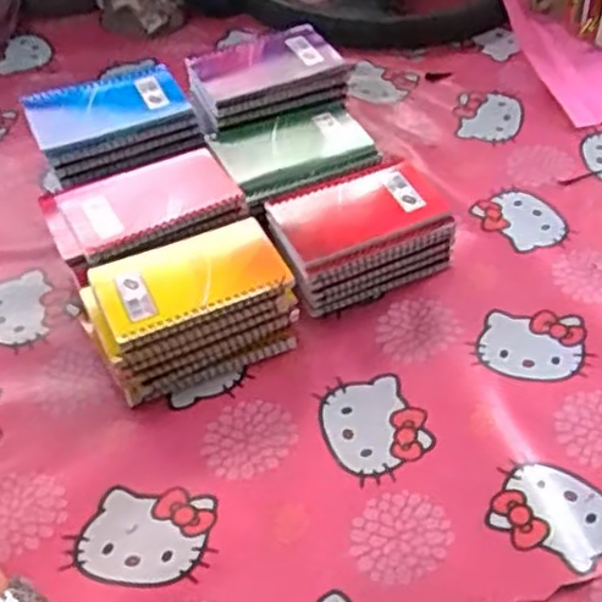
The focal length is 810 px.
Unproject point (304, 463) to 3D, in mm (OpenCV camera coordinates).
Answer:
(3, 115, 576)

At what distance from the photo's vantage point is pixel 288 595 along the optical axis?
51.0cm

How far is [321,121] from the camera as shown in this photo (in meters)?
0.751

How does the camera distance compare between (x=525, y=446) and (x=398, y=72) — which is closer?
(x=525, y=446)

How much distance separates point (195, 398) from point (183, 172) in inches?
7.90

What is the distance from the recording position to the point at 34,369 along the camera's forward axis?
0.650 metres

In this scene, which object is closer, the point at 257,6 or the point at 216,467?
the point at 216,467

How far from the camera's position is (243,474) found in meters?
0.574

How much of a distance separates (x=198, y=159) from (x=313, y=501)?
0.321 m

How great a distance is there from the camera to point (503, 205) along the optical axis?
0.734 metres

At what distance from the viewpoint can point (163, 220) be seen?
0.669 m

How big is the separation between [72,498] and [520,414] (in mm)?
319

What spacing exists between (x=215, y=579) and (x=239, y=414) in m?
0.127

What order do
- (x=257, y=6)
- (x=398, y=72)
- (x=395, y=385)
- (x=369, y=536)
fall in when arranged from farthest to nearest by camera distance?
(x=257, y=6), (x=398, y=72), (x=395, y=385), (x=369, y=536)

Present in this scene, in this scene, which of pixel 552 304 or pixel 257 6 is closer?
pixel 552 304

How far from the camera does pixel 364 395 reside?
0.608 meters

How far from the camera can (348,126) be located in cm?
75.1

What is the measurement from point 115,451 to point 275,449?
0.372 feet

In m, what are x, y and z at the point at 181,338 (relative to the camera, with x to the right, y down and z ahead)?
(-0.085, 0.027, 0.596)

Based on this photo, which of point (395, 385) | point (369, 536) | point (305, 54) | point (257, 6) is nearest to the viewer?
point (369, 536)

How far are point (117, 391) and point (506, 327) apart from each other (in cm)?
30.5

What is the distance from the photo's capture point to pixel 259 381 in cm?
62.4

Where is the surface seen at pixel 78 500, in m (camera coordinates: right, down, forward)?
(-0.149, 0.135, 0.568)
